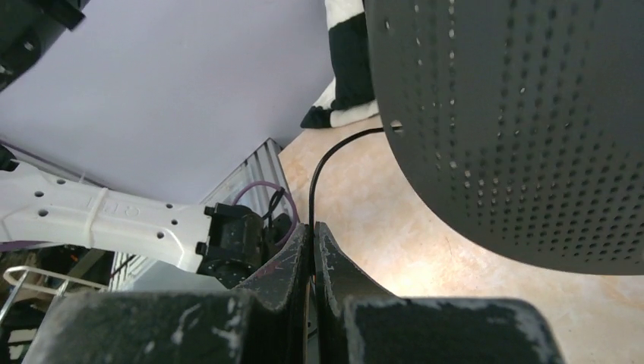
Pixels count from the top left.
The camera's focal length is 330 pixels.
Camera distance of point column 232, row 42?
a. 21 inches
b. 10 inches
a
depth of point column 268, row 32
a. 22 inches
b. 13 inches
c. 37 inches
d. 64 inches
a
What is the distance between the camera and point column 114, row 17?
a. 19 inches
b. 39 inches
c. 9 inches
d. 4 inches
a
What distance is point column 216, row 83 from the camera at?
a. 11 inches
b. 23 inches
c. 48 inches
b
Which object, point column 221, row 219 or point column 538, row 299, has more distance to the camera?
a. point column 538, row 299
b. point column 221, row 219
b
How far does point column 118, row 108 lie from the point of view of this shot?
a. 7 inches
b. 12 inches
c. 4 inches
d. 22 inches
d
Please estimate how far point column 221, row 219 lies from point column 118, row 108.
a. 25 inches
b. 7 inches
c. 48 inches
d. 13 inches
d
